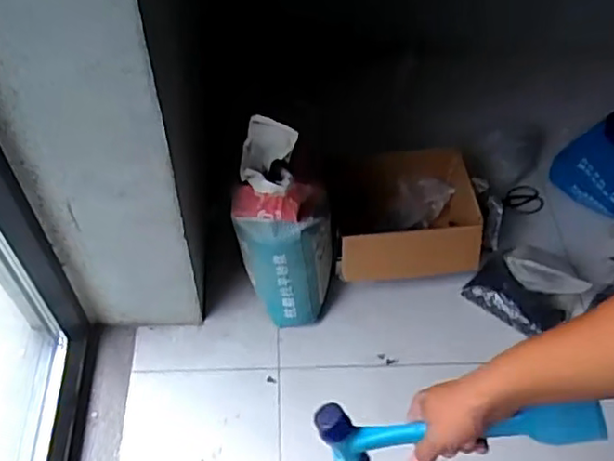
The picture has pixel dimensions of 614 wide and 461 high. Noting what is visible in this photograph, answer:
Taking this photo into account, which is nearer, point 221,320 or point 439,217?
point 221,320

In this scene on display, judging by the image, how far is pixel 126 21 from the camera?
86.7 cm

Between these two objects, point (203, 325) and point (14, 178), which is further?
point (203, 325)

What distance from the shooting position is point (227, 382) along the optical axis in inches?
59.25

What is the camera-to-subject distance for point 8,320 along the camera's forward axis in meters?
1.67

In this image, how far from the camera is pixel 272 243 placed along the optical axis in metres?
1.43

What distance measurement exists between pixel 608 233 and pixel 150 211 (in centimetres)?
122.4

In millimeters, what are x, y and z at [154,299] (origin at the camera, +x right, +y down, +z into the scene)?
(-354, 161, 1483)

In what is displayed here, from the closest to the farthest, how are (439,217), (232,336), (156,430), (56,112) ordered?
(56,112) < (156,430) < (232,336) < (439,217)

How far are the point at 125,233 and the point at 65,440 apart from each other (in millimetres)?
497

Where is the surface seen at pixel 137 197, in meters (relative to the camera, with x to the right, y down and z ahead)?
(-0.304, -0.059, 1.139)

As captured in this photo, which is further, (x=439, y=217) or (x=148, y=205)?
(x=439, y=217)

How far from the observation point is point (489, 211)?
1.63 meters

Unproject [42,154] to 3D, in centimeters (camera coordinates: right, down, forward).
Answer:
(-44.2, -12.7, 106.6)

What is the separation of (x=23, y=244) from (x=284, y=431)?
685mm

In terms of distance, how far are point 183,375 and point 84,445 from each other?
0.852ft

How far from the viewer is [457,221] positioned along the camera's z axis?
175.0 cm

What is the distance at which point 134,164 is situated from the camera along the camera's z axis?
1088 mm

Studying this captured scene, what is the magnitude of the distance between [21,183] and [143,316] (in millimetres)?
510

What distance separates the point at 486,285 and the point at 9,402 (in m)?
1.26

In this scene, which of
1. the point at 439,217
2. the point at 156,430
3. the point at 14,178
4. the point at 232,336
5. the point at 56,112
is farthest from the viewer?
the point at 439,217

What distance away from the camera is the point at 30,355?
1.54m

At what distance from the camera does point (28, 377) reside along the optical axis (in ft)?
5.00
